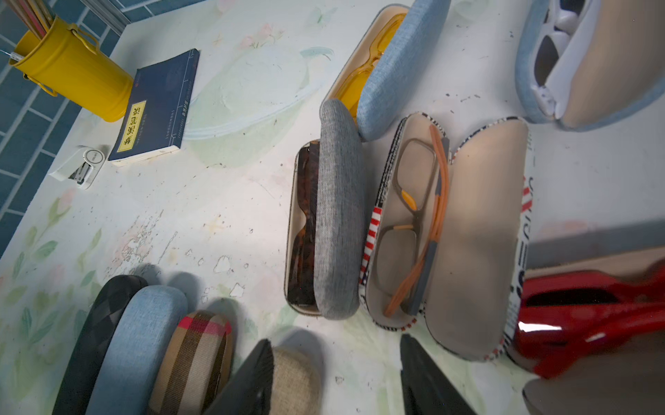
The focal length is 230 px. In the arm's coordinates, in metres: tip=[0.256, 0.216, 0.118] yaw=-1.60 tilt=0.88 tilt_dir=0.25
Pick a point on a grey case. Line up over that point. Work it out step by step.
Grey case: pixel (339, 215)
Going straight down, the gripper lands at: (379, 329)
Offset right in the picture ≈ -0.010 m
Offset up in the picture ≈ 0.068 m
Picture right, in the arm's axes = (cos(yaw), sin(yaw)) = (cos(-1.60), sin(-1.60)) = (-0.029, -1.000)
Picture up, in the arm's axes = (-sin(yaw), cos(yaw)) = (1.000, -0.029)
Move = offset right × picture right + offset up × picture up = -0.010 × (-0.029, -1.000) + 0.068 × (1.000, -0.029) = (0.068, 0.008) m
Goal = tip + move = (0.256, 0.216) + (0.068, 0.008) = (0.324, 0.224) m
Length of the move = √(0.068² + 0.008²) = 0.068 m
Lined up to begin with (within 0.02 m)? 0.068 ≥ 0.02, so no
